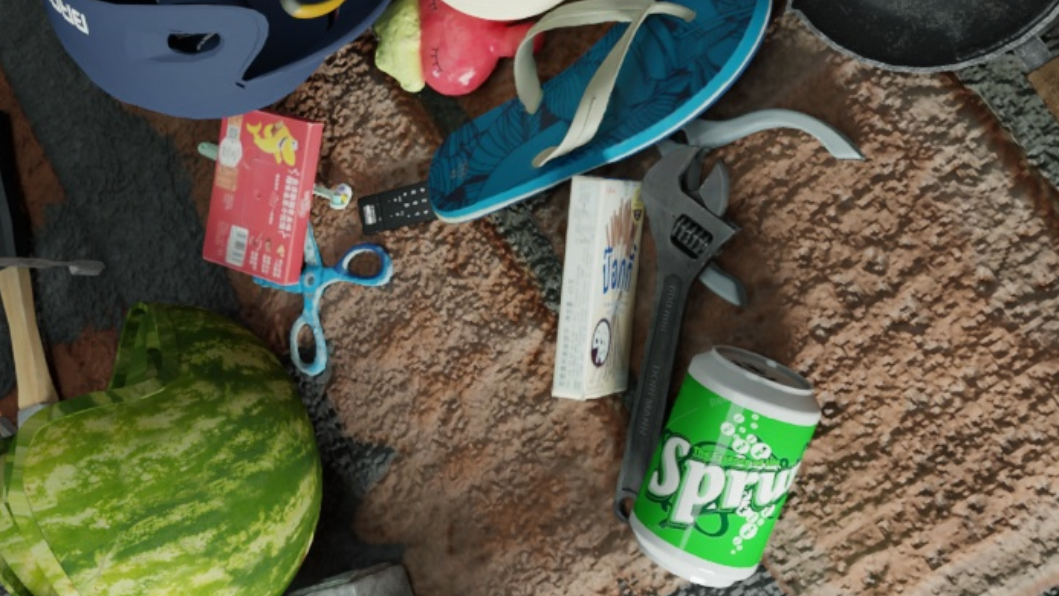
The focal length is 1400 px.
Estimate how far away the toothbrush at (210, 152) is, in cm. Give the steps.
Opposite edges: (197, 152), (352, 200)
True span parallel to the image plane ≈ 13.2 cm
Span in pixels = √((352 - 197)² + (200 - 152)²) = 162 px
Depth = focal length · true span / span in pixels = 1400 · 13.2 / 162 = 114.1 cm
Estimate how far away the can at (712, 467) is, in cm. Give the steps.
Opposite edges: (770, 358), (679, 577)
True span parallel to the image plane ≈ 15.4 cm
Span in pixels = √((770 - 679)² + (577 - 358)²) = 237 px
Depth = focal length · true span / span in pixels = 1400 · 15.4 / 237 = 91.0 cm
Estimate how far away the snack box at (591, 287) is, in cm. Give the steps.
Opposite edges: (608, 178), (588, 400)
True span parallel to the image plane ≈ 15.3 cm
Span in pixels = √((608 - 588)² + (400 - 178)²) = 223 px
Depth = focal length · true span / span in pixels = 1400 · 15.3 / 223 = 96.1 cm
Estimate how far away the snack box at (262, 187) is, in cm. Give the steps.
Opposite edges: (275, 113), (249, 276)
True span parallel to the image plane ≈ 13.2 cm
Span in pixels = √((275 - 249)² + (276 - 113)²) = 165 px
Depth = focal length · true span / span in pixels = 1400 · 13.2 / 165 = 112.0 cm
